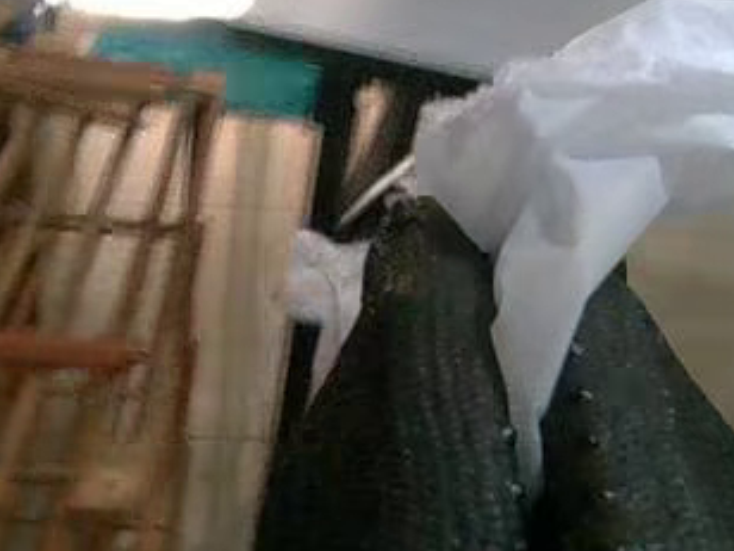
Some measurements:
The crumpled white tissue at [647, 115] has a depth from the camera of 7.4 cm.
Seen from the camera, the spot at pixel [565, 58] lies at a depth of 8.0 cm.
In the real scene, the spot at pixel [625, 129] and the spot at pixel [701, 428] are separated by 2.4 cm, point to point.
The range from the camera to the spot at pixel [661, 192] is 7.5 cm.
